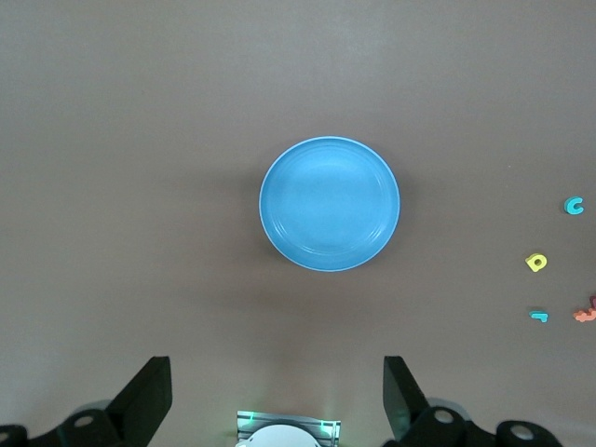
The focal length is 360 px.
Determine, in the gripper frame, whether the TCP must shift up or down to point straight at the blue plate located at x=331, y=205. Move up.
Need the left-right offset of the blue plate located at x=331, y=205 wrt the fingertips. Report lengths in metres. 0.054 m right, more or less.
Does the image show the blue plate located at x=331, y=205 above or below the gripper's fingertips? In the image, the blue plate located at x=331, y=205 is above the gripper's fingertips.
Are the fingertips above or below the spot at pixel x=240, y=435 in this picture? In the picture, the fingertips are above the spot at pixel x=240, y=435.
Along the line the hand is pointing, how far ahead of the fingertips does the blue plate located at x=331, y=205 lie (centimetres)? Approx. 37.1 cm.
